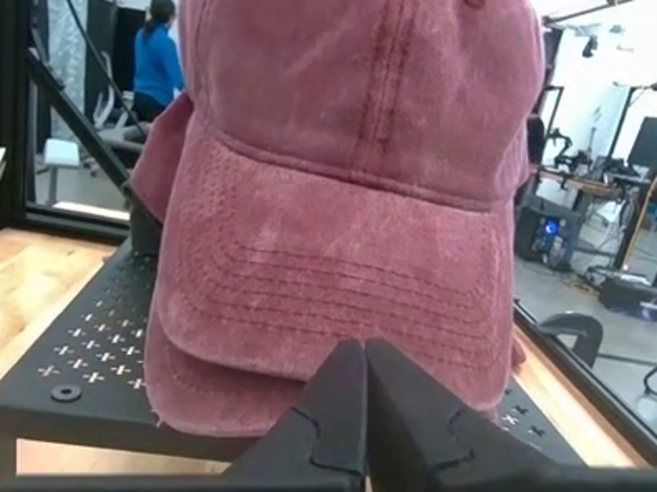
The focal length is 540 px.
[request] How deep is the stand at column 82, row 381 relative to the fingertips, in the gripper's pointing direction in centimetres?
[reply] 6.8 cm
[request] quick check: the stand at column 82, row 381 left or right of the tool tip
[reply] left
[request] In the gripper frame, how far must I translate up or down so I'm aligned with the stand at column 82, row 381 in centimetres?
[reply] 4.8 cm down
